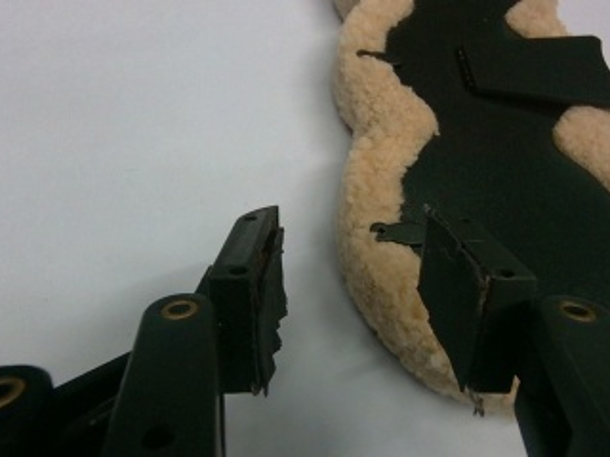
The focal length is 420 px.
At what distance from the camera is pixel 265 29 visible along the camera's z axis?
0.755 feet

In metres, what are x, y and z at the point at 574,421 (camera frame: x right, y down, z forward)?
(0.036, 0.026, 0.054)

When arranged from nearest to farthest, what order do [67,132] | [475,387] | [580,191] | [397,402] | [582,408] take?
[582,408]
[475,387]
[397,402]
[580,191]
[67,132]

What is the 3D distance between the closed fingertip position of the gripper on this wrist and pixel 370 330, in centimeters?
4.9

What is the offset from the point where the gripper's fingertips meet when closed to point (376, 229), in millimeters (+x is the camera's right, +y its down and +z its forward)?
(11, -2, 25)

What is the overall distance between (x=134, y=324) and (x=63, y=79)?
0.422 feet

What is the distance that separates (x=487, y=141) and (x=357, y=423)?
11.7cm

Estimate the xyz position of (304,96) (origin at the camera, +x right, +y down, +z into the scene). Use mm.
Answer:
(0, -65, 204)

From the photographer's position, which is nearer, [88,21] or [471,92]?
[471,92]

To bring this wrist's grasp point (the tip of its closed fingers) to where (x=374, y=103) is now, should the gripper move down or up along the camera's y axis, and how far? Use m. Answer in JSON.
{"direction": "up", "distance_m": 0.052}

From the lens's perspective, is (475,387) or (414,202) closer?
(475,387)

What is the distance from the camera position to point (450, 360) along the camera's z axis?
0.08 metres

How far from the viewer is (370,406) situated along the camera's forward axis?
0.13 m

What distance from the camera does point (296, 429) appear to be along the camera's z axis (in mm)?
126

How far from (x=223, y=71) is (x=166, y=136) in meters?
0.05

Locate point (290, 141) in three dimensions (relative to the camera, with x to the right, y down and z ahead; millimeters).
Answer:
(-6, -39, 187)

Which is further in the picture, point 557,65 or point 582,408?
point 557,65

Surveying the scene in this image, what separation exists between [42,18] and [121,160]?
0.356 ft

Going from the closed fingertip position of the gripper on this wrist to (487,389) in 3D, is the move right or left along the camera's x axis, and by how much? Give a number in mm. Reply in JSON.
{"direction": "right", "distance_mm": 22}

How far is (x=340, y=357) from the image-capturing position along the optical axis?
13.9 cm

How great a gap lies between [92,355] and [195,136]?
0.10m

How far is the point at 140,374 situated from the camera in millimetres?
58

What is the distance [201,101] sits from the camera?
195 mm

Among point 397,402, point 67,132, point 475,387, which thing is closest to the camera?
point 475,387

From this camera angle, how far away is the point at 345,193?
0.14m

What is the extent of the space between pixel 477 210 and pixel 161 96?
14.8 centimetres

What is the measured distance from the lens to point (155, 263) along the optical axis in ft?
0.49
